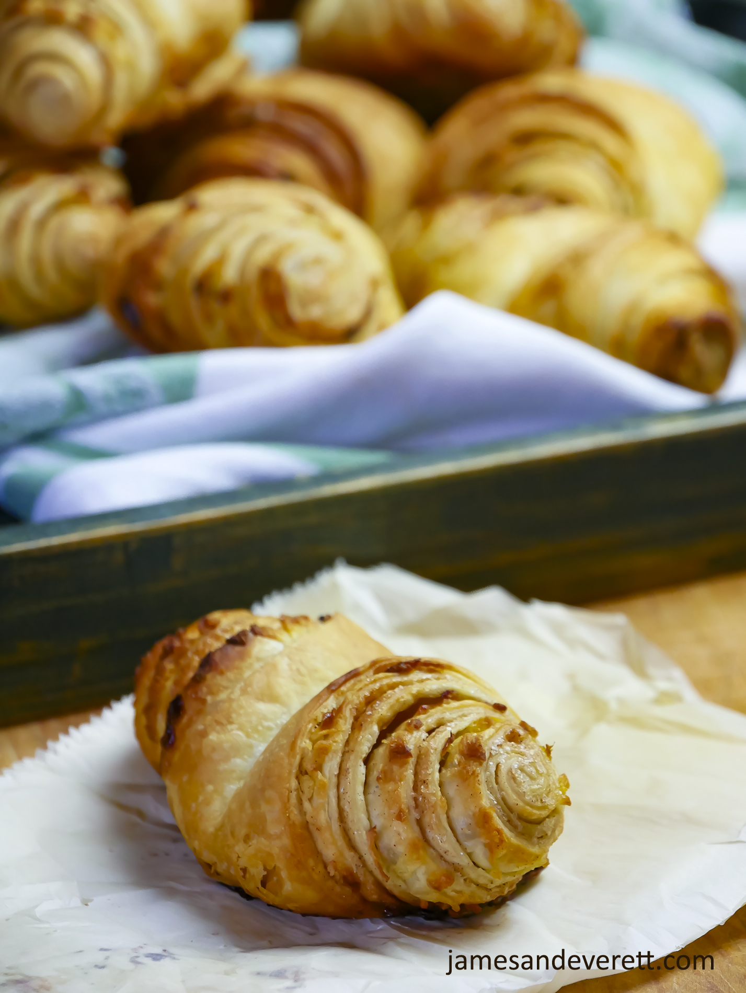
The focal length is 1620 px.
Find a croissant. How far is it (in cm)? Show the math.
Location: (344, 769)
Opposite edges: (135, 694), (549, 843)
Size in pixels = sqrt((549 - 135)**2 + (843 - 694)**2) = 440 px
Physical size ~ 10.0 cm
Distance from the camera = focal length * physical size / size in pixels = 1620 * 10.0 / 440 = 36.8 cm
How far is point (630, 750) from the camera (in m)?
0.431
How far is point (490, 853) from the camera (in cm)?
34.9
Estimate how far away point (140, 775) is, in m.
0.430
